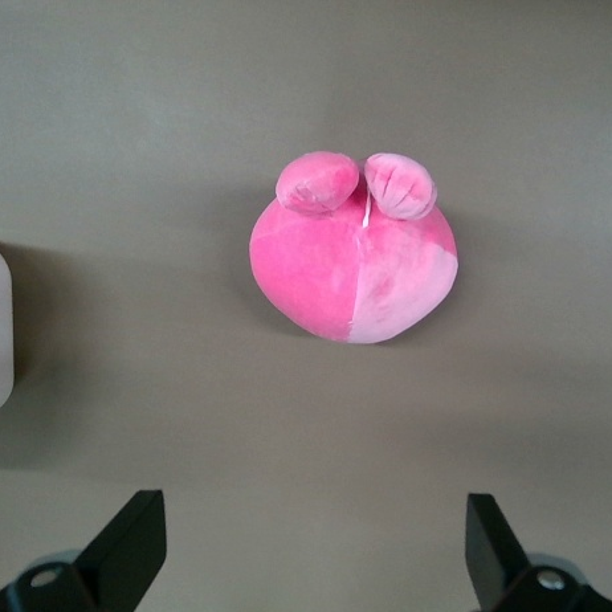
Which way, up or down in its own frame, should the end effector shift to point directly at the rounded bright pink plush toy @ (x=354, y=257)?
Shift up.
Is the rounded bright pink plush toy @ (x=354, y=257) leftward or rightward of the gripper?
Looks like right.
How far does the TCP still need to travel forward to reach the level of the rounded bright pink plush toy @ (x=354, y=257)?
About 237 millimetres, forward only.
